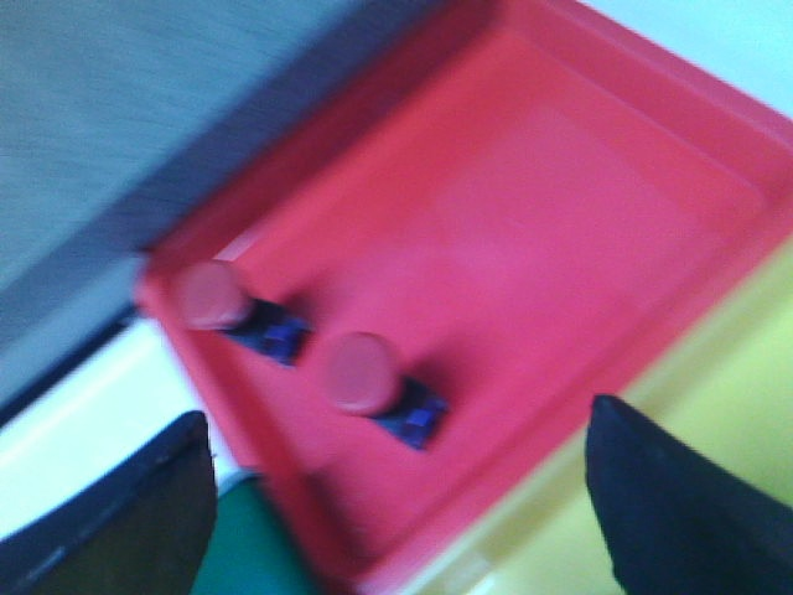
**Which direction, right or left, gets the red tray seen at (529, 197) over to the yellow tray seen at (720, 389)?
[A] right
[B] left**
A

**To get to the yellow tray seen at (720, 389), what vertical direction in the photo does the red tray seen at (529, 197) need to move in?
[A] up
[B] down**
B

